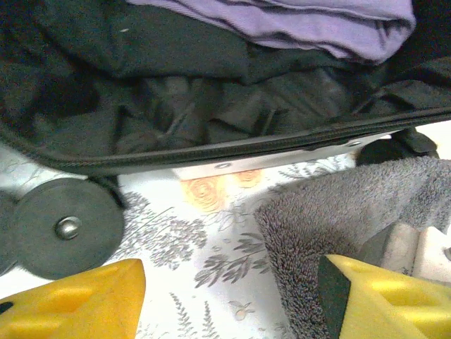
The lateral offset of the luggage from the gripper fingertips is 8.7 cm left.
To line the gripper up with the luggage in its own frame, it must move 3.7 cm up.
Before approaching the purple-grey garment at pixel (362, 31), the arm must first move 11.3 cm right and 7.7 cm up.
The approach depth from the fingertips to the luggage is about 14.7 cm.
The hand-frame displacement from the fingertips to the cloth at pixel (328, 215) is 6.7 cm right, 3.9 cm down and 8.8 cm forward.
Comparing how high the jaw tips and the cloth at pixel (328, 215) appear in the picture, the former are lower.
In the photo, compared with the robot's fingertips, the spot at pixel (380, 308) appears lower.
